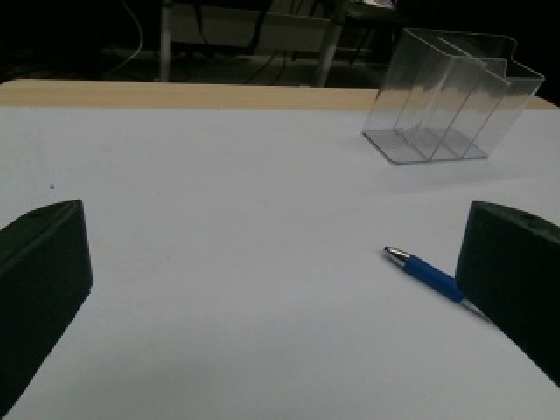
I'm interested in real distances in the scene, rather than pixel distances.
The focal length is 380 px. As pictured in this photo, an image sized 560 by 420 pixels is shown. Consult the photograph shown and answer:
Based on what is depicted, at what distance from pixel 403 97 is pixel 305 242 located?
0.587ft

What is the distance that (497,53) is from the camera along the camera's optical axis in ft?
1.271

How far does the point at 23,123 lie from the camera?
27.9cm

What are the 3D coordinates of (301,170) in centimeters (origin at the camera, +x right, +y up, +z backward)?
(1.7, 3.3, -31.8)

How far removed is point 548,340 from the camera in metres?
0.078

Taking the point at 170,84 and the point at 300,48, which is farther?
the point at 300,48

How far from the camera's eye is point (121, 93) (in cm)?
37.9

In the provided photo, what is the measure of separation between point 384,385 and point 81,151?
0.826ft

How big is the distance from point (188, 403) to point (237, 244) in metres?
0.101

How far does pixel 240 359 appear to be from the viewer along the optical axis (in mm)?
185

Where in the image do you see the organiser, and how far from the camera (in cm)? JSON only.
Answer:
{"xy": [448, 97], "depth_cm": 33.2}

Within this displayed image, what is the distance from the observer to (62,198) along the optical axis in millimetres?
233

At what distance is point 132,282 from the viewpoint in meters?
0.201

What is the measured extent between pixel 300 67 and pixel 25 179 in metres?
2.024

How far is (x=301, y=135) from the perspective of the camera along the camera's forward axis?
362 millimetres

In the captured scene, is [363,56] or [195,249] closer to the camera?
[195,249]

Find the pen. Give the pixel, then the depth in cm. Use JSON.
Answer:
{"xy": [424, 273], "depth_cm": 25.0}

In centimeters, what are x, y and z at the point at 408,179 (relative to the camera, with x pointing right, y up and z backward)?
(11.3, 2.7, -34.7)

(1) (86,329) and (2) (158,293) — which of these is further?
(2) (158,293)
